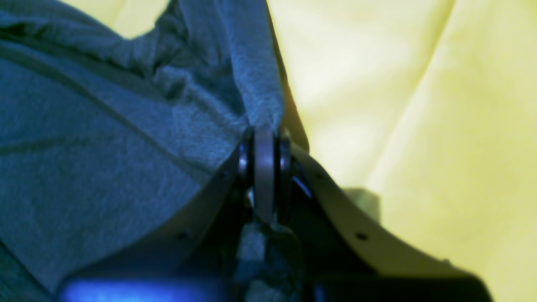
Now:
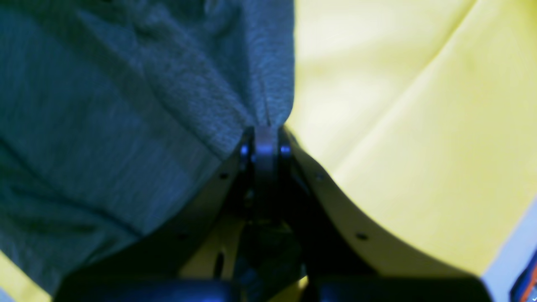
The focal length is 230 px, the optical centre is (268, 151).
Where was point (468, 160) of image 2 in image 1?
[508, 183]
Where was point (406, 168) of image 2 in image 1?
[417, 216]
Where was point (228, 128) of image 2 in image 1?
hidden
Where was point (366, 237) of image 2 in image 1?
on the gripper
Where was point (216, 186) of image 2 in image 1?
on the gripper
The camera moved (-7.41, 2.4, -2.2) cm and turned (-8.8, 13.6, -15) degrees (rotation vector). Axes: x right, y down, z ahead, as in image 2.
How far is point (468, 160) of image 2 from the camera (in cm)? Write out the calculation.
Match in image 1: (508, 183)
Lens distortion: small
Without the rotation = (508, 183) rotated by (8.8, -13.6, 15) degrees = (403, 188)
Shift in x = 403 - 468 = -65 px
Pixels from centre = 403 - 268 = 135 px
Depth = (focal length × move right - pixels from centre × move ahead) / shift = (230 × (-7.41) - 135 × (-2.2)) / (-65) = (-1704.3 - (-297)) / (-65) = -1407.3 / (-65) = 21.7 cm
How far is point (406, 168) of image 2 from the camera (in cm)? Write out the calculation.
Match in image 1: (417, 216)
Lens distortion: small
Without the rotation = (417, 216) rotated by (8.8, -13.6, 15) degrees = (331, 199)
Shift in x = 331 - 406 = -75 px
Pixels from centre = 331 - 268 = 63 px
Depth = (focal length × move right - pixels from centre × move ahead) / shift = (230 × (-7.41) - 63 × (-2.2)) / (-75) = (-1704.3 - (-138.6)) / (-75) = -1565.7 / (-75) = 20.9 cm
